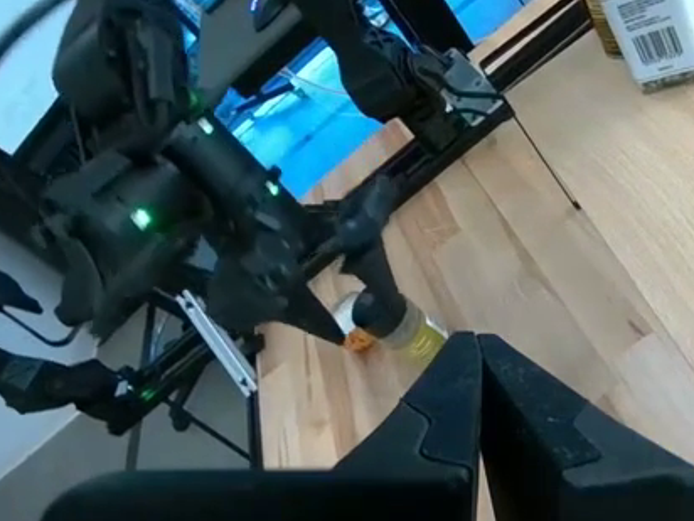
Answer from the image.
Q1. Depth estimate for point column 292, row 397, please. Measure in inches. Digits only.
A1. 24.9

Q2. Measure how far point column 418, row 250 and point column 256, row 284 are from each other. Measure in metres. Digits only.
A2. 0.297

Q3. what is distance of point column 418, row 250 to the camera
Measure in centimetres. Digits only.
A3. 62.0

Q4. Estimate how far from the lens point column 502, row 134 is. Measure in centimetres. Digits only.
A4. 63.1

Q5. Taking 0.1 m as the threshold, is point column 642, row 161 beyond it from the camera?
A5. Yep

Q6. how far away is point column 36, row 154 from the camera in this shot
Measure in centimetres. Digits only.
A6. 253.6

